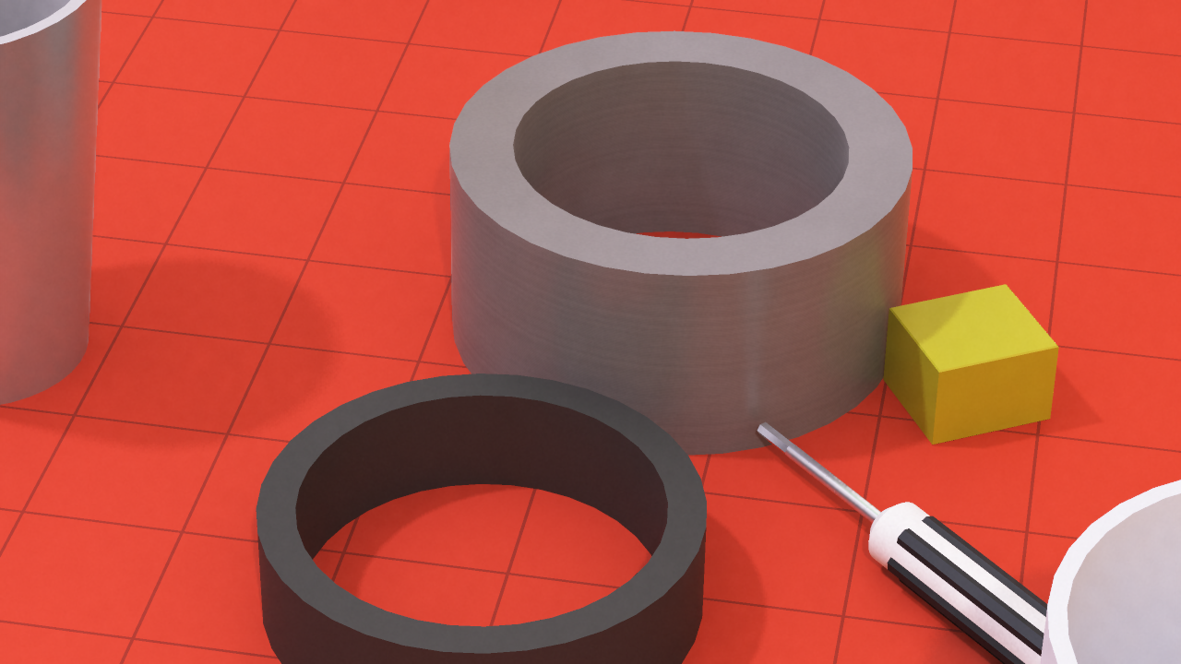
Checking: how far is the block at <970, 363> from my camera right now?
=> 69.5 centimeters
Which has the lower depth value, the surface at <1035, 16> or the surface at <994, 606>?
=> The surface at <994, 606>
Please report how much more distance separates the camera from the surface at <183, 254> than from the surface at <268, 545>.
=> 12.8 centimeters
